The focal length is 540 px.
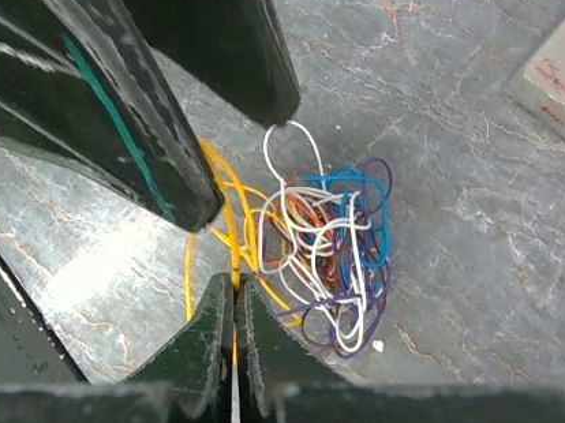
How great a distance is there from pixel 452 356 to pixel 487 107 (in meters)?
0.15

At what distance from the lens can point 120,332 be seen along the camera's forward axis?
315mm

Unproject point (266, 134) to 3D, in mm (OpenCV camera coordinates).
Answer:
(-10, -48, 338)

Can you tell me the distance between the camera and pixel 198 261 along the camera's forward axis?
324 mm

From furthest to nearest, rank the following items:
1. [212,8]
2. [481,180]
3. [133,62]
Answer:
[481,180] > [212,8] > [133,62]

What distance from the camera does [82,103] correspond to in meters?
0.10

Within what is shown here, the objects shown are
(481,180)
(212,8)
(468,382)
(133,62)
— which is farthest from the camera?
(481,180)

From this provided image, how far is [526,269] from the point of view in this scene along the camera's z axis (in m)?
0.33

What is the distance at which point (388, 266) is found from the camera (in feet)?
1.06

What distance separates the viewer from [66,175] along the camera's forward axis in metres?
0.33

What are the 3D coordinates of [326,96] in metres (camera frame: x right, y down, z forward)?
(0.028, -0.073, 0.344)

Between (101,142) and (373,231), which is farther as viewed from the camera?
(373,231)

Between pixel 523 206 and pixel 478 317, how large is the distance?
0.239 feet

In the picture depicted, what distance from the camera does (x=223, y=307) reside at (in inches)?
4.57

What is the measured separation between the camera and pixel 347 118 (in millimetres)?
341

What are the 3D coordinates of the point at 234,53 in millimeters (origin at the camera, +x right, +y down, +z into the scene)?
(-12, -37, 127)

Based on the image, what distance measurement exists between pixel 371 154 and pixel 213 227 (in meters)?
0.11

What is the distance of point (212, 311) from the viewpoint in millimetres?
114

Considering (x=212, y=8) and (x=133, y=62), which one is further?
(x=212, y=8)

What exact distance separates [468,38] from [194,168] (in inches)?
11.93

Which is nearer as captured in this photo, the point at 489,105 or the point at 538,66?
the point at 538,66

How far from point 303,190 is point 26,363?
196 mm
